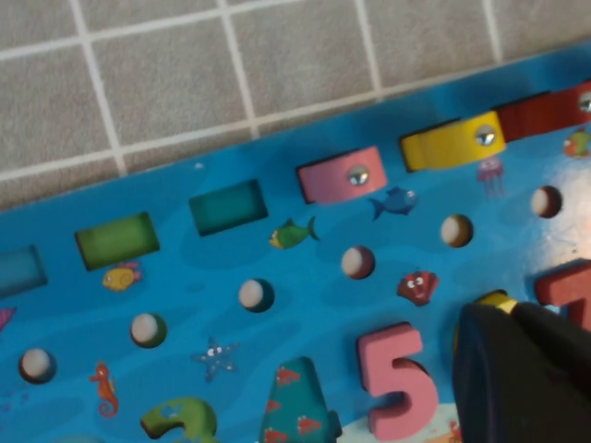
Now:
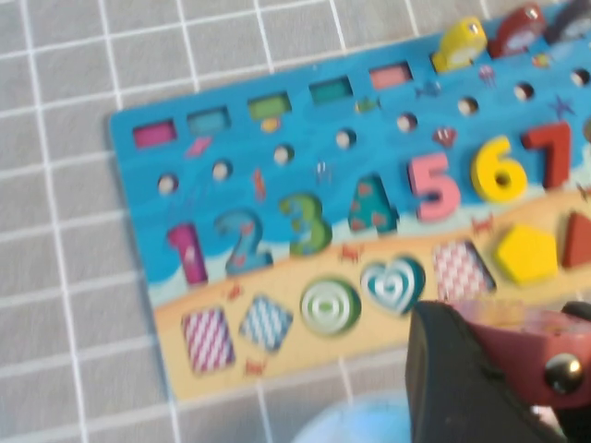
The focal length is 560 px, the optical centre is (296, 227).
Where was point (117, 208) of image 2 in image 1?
out of view
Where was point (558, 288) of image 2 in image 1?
out of view
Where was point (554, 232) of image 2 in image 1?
hidden
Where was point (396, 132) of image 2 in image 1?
[340, 282]
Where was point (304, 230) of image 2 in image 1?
out of view
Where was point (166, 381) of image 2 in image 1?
out of view
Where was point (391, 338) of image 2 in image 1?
out of view
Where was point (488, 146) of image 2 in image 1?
hidden
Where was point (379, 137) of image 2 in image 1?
[311, 291]
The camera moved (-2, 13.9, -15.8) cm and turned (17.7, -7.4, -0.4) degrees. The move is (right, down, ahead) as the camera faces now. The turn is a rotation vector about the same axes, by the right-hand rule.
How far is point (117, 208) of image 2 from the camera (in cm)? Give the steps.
Match in image 1: out of view, so can't triangulate
Depth ≈ 33.5 cm
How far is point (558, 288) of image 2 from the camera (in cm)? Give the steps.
Match in image 1: out of view, so can't triangulate
Depth ≈ 32.3 cm
